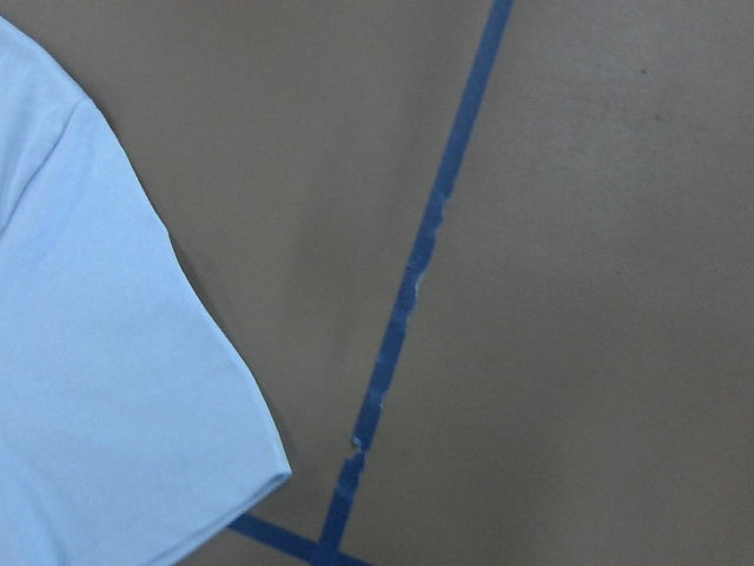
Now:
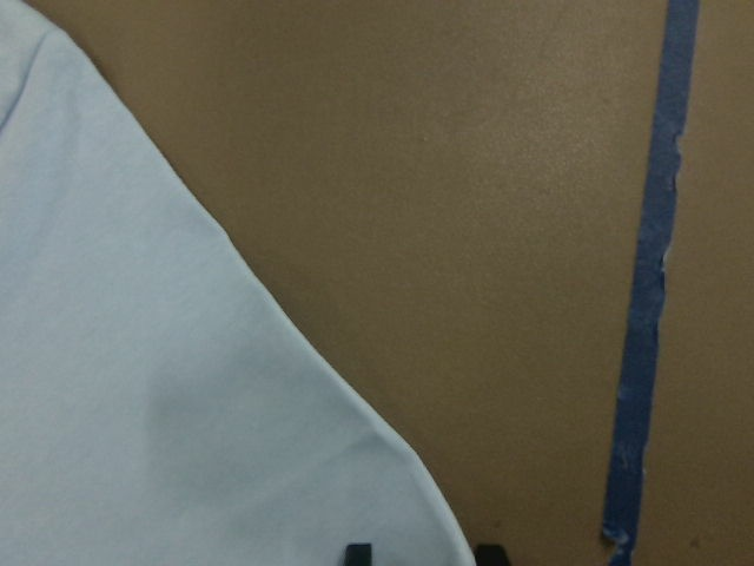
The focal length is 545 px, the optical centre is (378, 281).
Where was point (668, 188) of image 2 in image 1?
[432, 236]
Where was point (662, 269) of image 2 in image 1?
[417, 286]
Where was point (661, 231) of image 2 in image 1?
[421, 263]
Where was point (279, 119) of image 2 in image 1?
[208, 166]
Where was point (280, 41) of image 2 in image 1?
[216, 117]
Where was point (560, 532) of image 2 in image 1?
[326, 433]
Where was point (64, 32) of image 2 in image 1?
[90, 99]
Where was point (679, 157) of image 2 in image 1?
[441, 218]
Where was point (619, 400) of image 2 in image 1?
[375, 362]
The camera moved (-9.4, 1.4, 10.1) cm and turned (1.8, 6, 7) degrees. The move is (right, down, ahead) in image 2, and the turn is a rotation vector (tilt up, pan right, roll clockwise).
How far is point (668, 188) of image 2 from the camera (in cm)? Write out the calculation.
In image 1: (432, 236)
Lens distortion: small
Without the rotation = (432, 236) rotated by (-1.8, -6, -7) degrees = (370, 251)
Parallax in x = 370 - 668 = -298 px
Pixels from centre = 370 - 378 = -8 px
Depth = (focal length * move right - pixels from centre * move ahead) / parallax = (545 * (-9.4) - (-8) * 10.1) / (-298) = (-5123 - (-80.8)) / (-298) = -5042.2 / (-298) = 16.9 cm
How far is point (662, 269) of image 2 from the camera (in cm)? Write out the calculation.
In image 1: (417, 286)
Lens distortion: small
Without the rotation = (417, 286) rotated by (-1.8, -6, -7) degrees = (361, 302)
Parallax in x = 361 - 662 = -301 px
Pixels from centre = 361 - 378 = -17 px
Depth = (focal length * move right - pixels from centre * move ahead) / parallax = (545 * (-9.4) - (-17) * 10.1) / (-301) = (-5123 - (-171.7)) / (-301) = -4951.3 / (-301) = 16.4 cm
